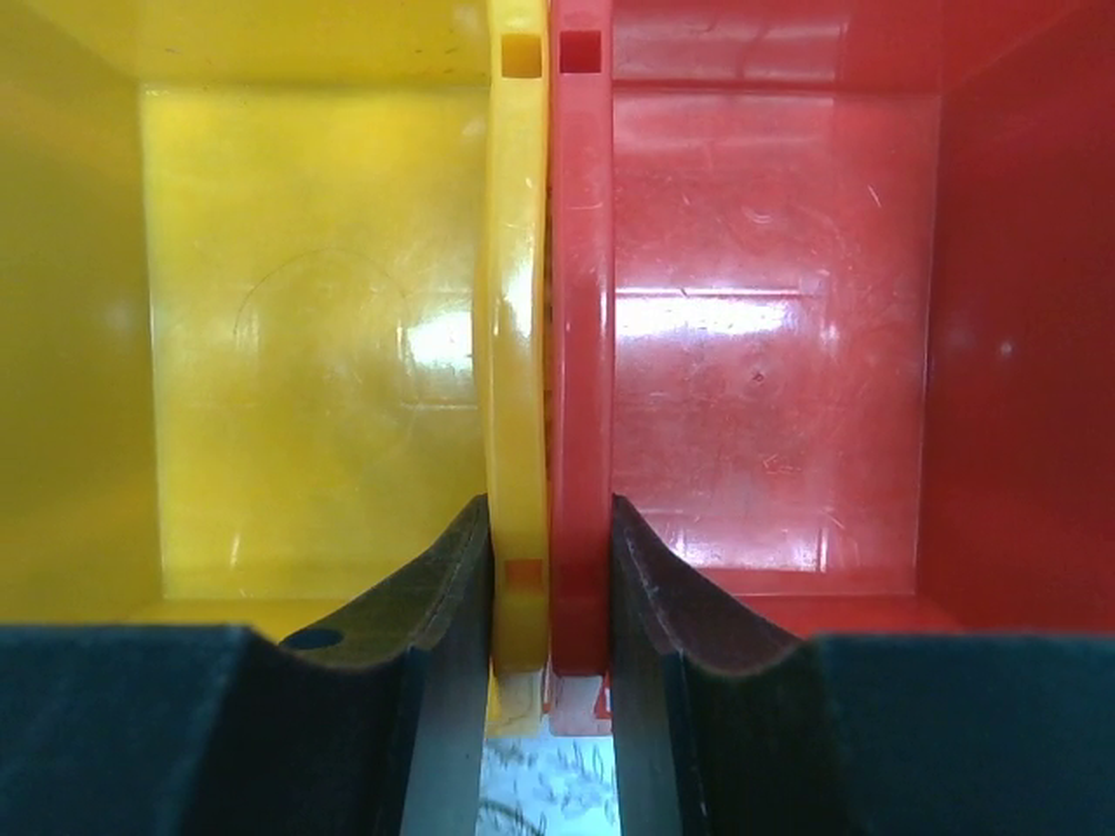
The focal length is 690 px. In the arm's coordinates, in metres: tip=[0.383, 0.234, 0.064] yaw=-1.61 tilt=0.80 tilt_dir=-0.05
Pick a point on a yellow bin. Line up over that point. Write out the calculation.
Yellow bin: pixel (256, 192)
Where the gripper would land: (551, 513)
Gap right in the image: about -0.081 m
Gap up in the image: about 0.081 m
Image right, in the arm's axes = (cos(yaw), sin(yaw)) = (cos(-1.61), sin(-1.61)) = (-0.039, -0.999)
Image up, in the arm's axes = (-sin(yaw), cos(yaw)) = (0.999, -0.039)
Move = gap right * image right + gap up * image up = -0.081 * (-0.039, -0.999) + 0.081 * (0.999, -0.039) = (0.084, 0.078) m
Goal = tip + move = (0.383, 0.234) + (0.084, 0.078) = (0.467, 0.312) m
Distance to move = sqrt(0.084^2 + 0.078^2) = 0.115 m
Lined up before moving (within 0.02 m)? 0.115 >= 0.02, so no
